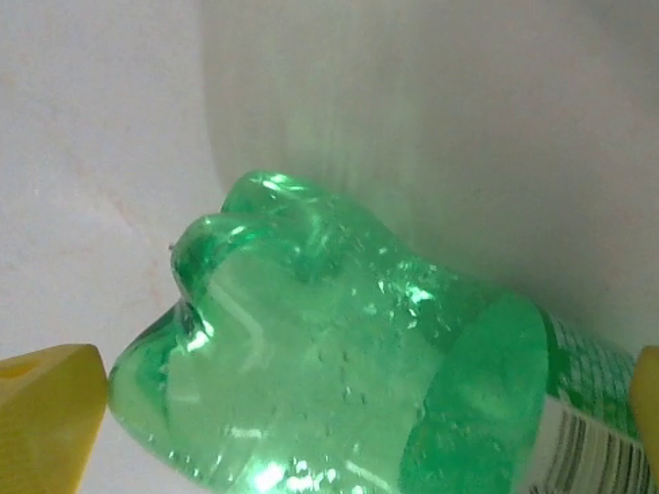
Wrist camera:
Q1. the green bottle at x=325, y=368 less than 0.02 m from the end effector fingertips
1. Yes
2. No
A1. 1

